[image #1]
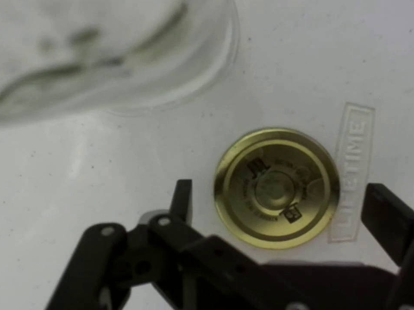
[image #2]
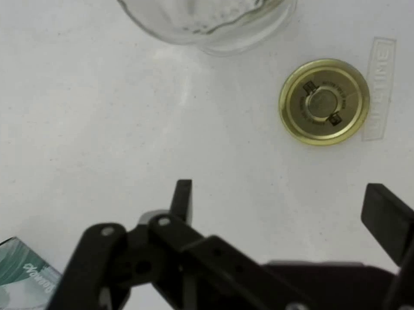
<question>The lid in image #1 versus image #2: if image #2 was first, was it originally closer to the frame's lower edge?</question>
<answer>No</answer>
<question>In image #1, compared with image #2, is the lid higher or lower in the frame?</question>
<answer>Lower</answer>
